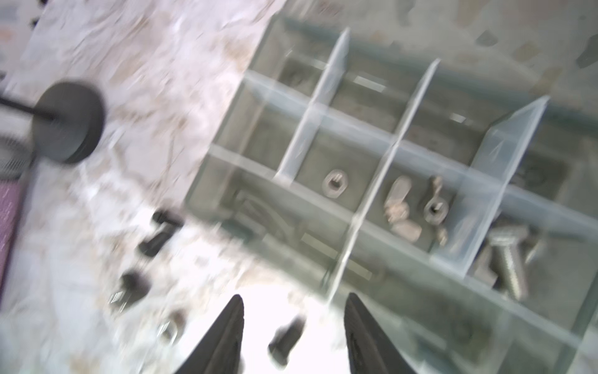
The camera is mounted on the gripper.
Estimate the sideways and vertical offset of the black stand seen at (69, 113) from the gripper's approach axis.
left: 30.4 cm / up: 4.3 cm
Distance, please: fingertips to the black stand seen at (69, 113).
about 38.1 cm
